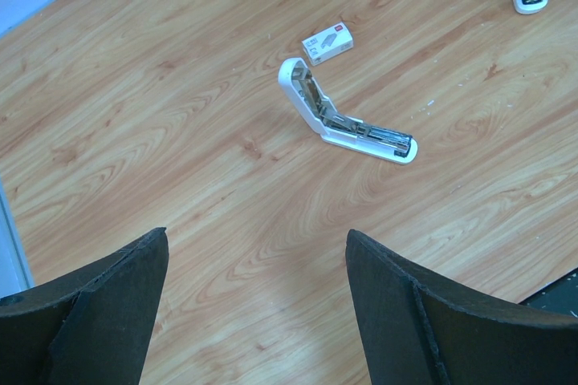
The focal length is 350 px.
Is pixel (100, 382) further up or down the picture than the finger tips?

Down

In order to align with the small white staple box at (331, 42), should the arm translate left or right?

Right

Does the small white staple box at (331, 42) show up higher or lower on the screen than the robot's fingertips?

Higher

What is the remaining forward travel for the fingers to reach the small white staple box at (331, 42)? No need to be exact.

32 centimeters

